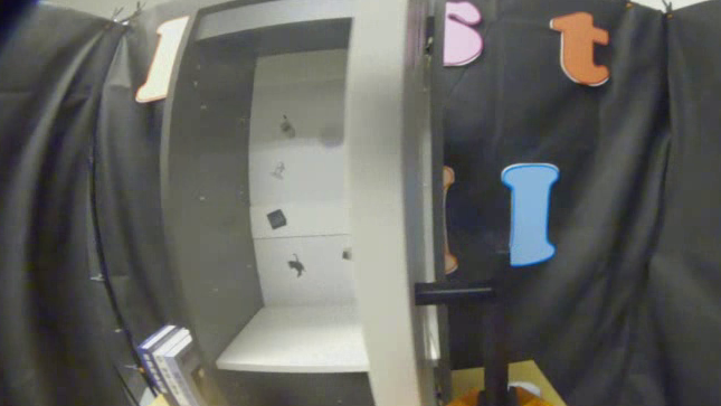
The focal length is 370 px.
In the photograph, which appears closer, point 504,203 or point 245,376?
point 245,376

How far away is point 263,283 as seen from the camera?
0.783 m

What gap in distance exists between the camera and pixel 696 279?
606 mm

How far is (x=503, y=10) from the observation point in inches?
31.50

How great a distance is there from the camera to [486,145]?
85.0 cm

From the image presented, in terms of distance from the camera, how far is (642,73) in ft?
2.391

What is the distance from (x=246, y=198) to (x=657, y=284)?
3.582 feet

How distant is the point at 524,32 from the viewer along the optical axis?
0.794 m

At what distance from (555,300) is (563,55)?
77.8cm

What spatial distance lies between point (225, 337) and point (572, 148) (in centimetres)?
93.0

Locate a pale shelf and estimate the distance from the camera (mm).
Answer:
(296, 341), 606 mm

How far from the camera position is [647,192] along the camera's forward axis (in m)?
0.773

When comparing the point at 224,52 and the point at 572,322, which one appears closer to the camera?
the point at 224,52

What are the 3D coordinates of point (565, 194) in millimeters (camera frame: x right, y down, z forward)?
(522, -38, 842)

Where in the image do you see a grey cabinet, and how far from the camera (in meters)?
(218, 201), 0.652 meters

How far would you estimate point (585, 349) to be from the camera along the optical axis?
85.9cm

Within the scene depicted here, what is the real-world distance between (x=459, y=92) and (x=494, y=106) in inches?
3.78

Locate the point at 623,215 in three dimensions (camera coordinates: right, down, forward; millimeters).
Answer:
(696, 21, 802)
